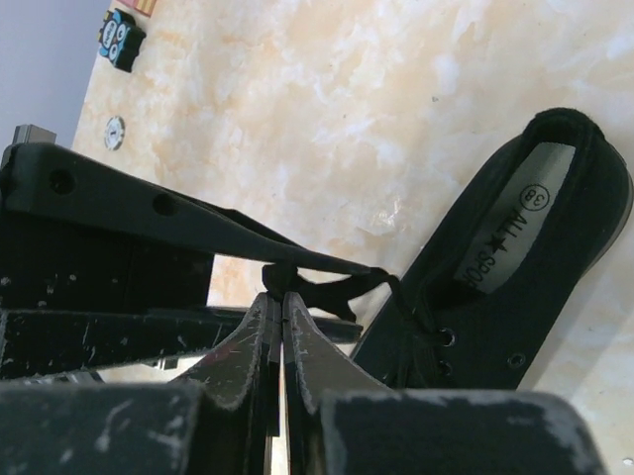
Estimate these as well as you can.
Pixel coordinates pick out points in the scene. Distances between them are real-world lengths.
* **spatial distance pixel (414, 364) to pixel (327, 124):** 18.1cm
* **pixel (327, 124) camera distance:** 31.0cm
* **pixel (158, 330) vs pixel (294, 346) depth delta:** 4.9cm
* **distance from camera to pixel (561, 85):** 22.5cm
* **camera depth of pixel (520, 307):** 18.4cm
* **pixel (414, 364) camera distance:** 20.3cm
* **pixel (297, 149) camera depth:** 32.4cm
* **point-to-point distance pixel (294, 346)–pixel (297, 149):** 24.8cm
